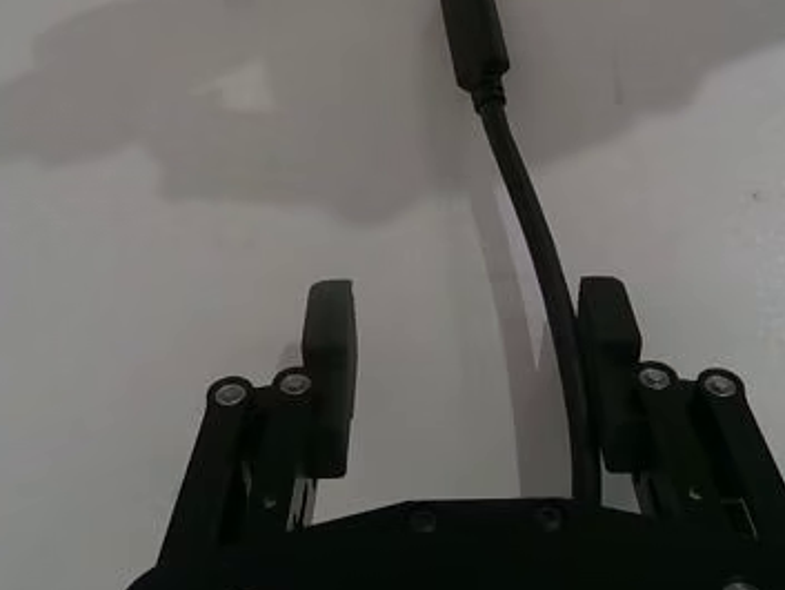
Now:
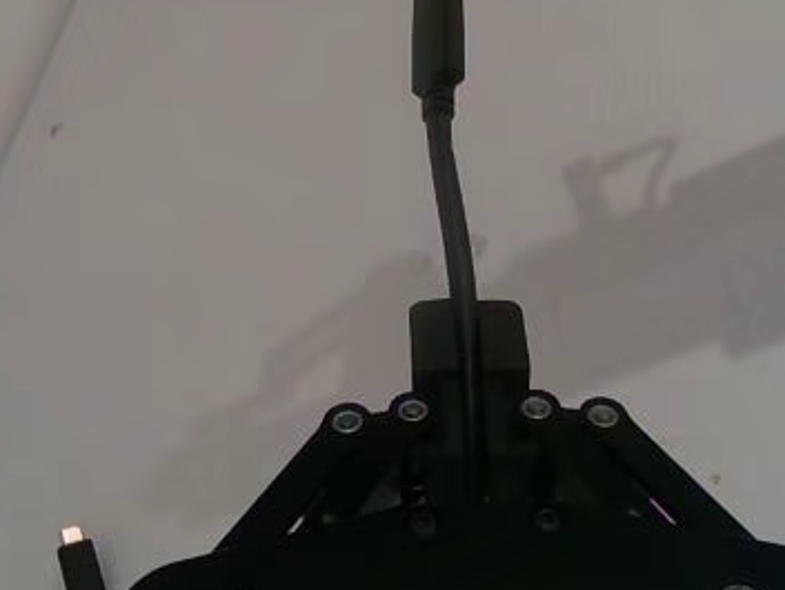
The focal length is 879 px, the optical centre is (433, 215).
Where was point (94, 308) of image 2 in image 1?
out of view
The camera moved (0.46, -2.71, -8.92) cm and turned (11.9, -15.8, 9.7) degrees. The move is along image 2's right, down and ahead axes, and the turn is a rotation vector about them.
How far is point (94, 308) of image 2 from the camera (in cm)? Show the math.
In image 1: out of view, so can't triangulate
Depth by eye ≈ 39.7 cm
